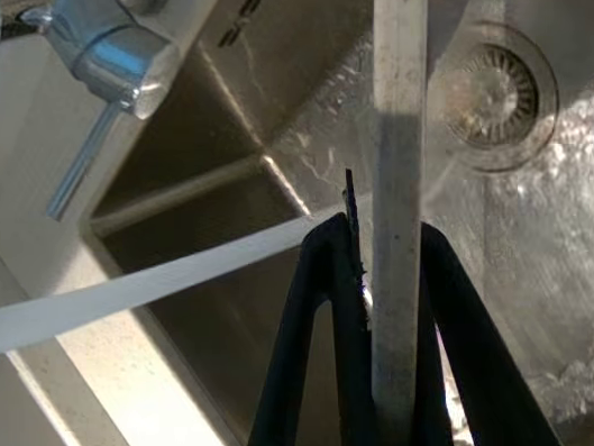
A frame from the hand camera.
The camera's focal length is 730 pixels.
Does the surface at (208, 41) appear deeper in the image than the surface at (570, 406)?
no
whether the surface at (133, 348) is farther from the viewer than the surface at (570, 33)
yes
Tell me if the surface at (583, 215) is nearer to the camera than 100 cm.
yes
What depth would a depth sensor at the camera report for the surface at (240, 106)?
The camera is 61.6 cm from the surface at (240, 106).
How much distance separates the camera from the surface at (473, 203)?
Approximately 64.6 cm.
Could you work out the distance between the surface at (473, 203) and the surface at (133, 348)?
Roughly 34.8 cm in a straight line.
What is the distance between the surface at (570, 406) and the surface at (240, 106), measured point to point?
The distance is about 38.4 cm.
